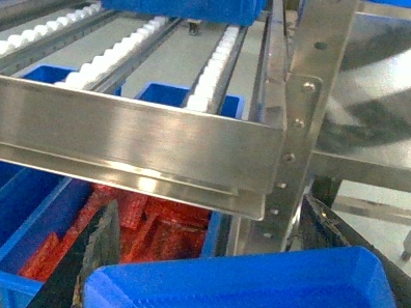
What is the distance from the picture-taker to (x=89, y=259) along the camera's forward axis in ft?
0.236

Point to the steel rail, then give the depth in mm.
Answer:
(59, 127), 401 mm

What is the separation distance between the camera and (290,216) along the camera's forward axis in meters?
0.599

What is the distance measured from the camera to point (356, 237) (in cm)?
8.2

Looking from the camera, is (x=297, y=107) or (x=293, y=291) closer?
(x=293, y=291)

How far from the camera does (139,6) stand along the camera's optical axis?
81.6cm

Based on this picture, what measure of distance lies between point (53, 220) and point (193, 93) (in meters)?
0.516

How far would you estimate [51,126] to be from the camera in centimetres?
40.1

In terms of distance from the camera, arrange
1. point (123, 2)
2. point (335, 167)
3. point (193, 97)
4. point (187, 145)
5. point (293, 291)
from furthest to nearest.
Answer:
point (123, 2), point (335, 167), point (193, 97), point (187, 145), point (293, 291)

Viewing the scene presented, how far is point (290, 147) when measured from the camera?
0.525 metres

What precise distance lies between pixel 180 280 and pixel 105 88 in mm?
472

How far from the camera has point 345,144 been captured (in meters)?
0.593

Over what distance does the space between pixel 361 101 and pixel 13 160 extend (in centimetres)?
53.8

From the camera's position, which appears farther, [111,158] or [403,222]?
[403,222]

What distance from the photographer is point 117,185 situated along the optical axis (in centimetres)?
41.6

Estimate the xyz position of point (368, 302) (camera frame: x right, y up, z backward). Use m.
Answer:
(0.025, -0.023, -0.068)

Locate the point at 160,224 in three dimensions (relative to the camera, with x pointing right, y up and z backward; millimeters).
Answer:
(-105, -162, -971)

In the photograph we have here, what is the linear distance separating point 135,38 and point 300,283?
63.3 centimetres
